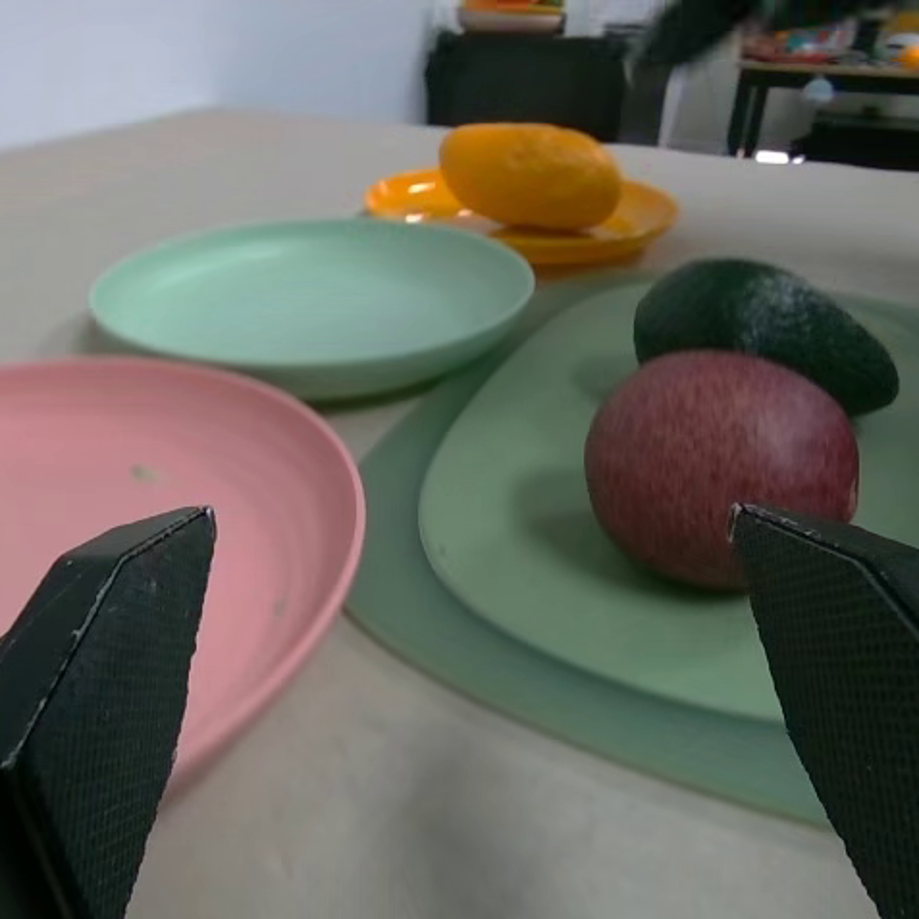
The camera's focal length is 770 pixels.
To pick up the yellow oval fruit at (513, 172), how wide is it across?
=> 5.4 cm
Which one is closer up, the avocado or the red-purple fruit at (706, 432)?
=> The red-purple fruit
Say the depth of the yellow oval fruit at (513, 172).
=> 42.8 cm
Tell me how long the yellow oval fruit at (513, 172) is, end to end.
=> 10.6 cm
